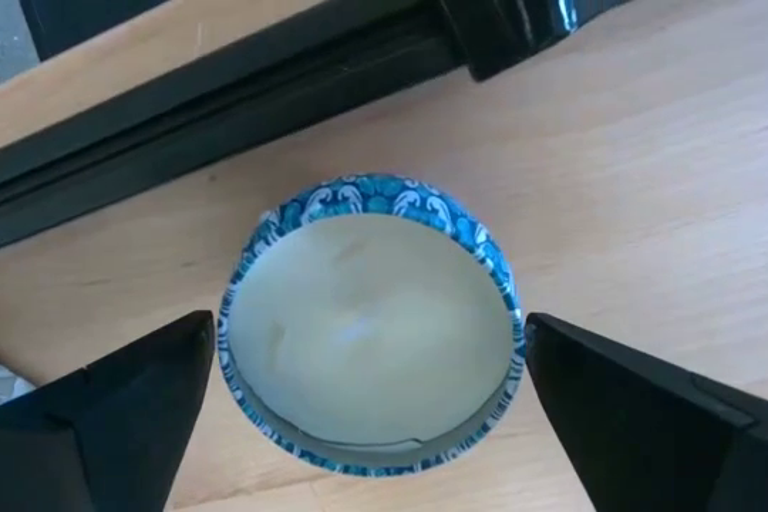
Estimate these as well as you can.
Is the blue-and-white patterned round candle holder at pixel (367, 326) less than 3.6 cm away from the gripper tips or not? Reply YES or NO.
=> YES
